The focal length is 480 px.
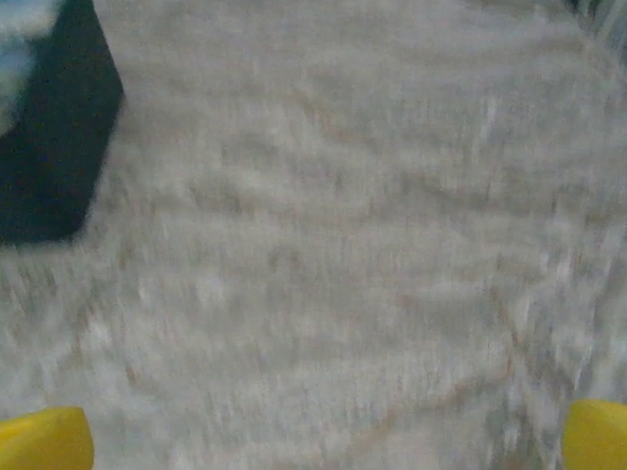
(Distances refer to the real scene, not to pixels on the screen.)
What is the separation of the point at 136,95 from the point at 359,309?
0.635 feet

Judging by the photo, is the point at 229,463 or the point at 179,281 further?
the point at 179,281

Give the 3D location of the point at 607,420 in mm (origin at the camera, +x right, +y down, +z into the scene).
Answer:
(49, 31, 78)

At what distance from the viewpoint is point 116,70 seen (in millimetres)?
281

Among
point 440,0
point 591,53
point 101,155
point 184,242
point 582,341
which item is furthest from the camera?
point 440,0

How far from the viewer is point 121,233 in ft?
0.773

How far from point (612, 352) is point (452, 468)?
9.0 cm

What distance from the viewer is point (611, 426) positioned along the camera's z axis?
77 mm

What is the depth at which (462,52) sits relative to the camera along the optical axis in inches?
12.99

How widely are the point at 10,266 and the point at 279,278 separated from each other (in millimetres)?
125

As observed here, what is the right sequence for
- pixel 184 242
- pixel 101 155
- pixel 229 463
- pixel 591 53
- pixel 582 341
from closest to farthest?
1. pixel 229 463
2. pixel 582 341
3. pixel 184 242
4. pixel 101 155
5. pixel 591 53

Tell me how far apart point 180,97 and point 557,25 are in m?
0.277

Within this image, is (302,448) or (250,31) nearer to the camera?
(302,448)

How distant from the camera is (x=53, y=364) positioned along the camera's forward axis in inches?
7.73

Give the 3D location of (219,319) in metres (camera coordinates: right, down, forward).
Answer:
(-0.041, 0.037, 0.209)

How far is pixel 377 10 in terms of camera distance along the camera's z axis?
35.8 cm

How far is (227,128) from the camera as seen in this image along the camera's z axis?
28.1 centimetres

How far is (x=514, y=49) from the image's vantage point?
1.092 feet

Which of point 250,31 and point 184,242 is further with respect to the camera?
point 250,31

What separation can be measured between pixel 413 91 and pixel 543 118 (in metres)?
0.081

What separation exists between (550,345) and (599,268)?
53 mm

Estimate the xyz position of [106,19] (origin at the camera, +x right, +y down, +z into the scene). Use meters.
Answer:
(-0.147, -0.154, 0.345)

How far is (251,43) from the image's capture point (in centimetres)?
33.1
